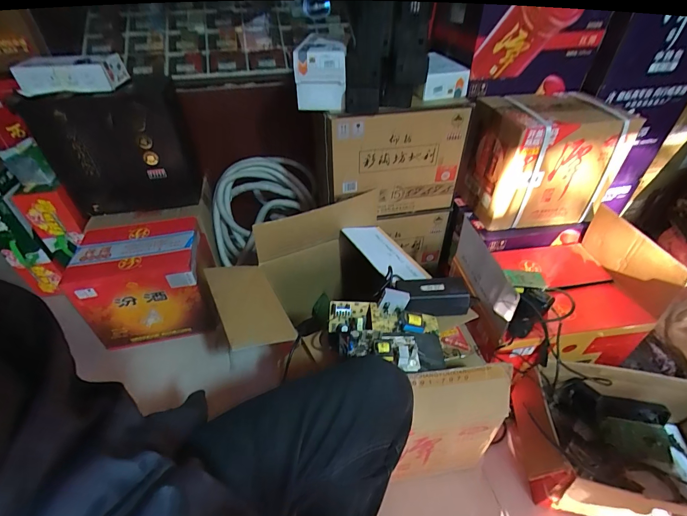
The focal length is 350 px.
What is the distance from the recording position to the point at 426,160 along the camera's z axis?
96.2cm

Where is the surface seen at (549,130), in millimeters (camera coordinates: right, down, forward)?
(467, -290, 796)

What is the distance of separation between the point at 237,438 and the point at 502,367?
0.428 metres

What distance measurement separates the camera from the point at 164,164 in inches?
40.93

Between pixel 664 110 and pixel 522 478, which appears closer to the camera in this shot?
pixel 522 478

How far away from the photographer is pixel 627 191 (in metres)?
1.189

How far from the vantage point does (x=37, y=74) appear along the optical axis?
85.0 cm

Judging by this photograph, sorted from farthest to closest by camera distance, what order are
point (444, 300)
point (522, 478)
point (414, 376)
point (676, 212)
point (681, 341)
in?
point (676, 212) → point (681, 341) → point (522, 478) → point (444, 300) → point (414, 376)

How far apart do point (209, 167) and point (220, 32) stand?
51.7cm

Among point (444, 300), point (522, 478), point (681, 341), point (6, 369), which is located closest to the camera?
point (6, 369)

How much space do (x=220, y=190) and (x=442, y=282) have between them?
0.812 metres

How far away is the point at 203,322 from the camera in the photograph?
106.3cm

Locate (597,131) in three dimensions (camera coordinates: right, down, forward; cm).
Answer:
(59.1, -29.5, 81.4)

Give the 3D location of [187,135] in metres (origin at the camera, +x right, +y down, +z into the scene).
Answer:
(-0.463, -0.363, 1.043)

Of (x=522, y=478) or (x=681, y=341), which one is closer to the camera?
(x=522, y=478)

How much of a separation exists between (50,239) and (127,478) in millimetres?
1123

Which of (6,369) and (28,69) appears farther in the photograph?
(28,69)

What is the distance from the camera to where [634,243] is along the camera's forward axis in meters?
0.816

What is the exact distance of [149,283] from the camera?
0.938 m

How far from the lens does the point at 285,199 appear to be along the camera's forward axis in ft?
4.105

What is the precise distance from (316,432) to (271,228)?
0.543 m

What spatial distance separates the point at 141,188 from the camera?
103.8 centimetres

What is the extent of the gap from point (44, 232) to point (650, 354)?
1799mm
